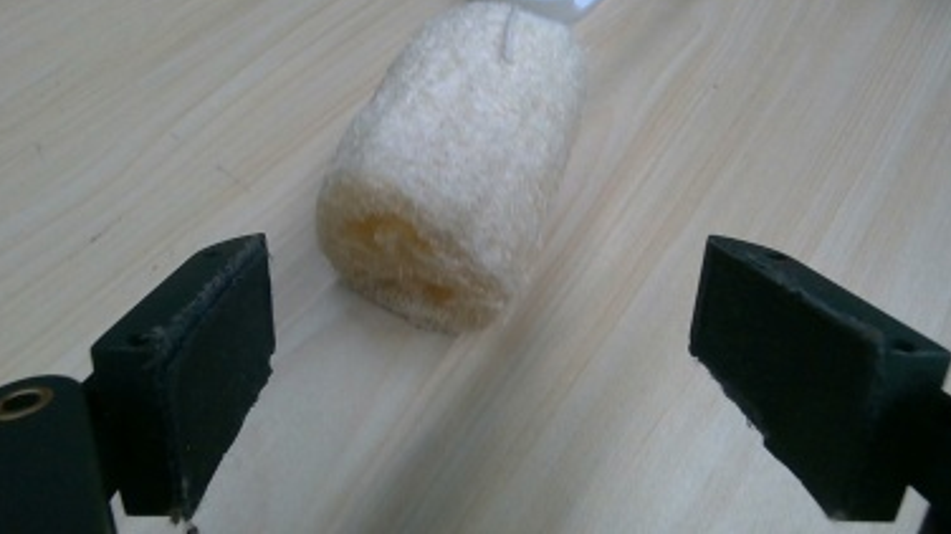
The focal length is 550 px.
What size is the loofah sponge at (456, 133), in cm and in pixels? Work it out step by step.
True size ≈ 9.9 cm
Endpoints: (397, 312), (500, 3)
Size in pixels = √((500 − 397)² + (312 − 3)²) = 326 px
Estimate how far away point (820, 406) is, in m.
0.070
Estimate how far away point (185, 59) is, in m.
0.236
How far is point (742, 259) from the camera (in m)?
0.083
